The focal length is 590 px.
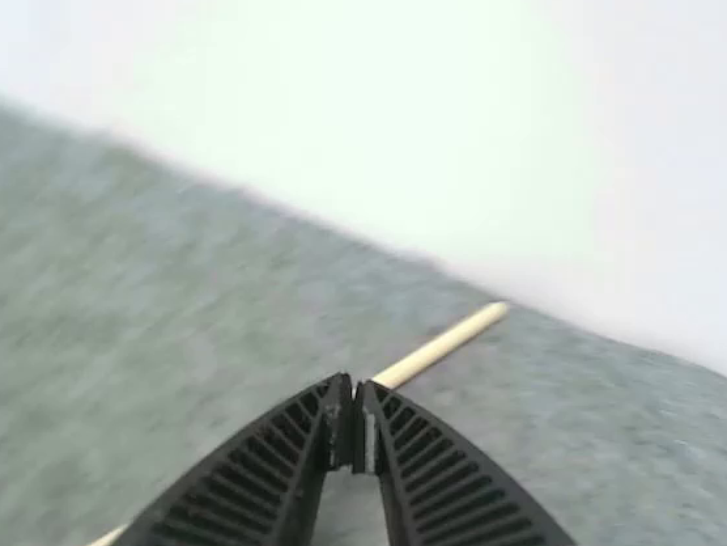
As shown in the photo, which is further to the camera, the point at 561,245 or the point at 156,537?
the point at 561,245

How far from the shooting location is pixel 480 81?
0.667 ft

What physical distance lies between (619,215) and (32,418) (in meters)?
0.196

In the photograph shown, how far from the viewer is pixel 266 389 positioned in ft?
0.552

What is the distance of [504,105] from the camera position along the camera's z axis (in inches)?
8.08

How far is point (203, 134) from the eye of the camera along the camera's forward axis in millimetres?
229

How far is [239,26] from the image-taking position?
0.209 metres

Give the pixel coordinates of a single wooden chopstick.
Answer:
(443,341)

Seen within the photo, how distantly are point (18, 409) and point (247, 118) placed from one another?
0.414ft

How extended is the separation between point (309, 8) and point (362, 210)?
0.074 m

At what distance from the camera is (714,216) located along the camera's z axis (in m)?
0.208

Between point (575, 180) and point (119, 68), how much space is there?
173 mm

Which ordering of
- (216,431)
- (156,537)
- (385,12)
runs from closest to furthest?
(156,537) → (216,431) → (385,12)

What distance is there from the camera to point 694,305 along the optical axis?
8.94 inches

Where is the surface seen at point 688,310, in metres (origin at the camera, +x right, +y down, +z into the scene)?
(0.126, 0.015, 0.228)

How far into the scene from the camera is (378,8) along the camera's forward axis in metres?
0.201

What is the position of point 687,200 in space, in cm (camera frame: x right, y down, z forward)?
(11.4, -2.5, 20.7)

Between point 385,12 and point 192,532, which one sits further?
point 385,12
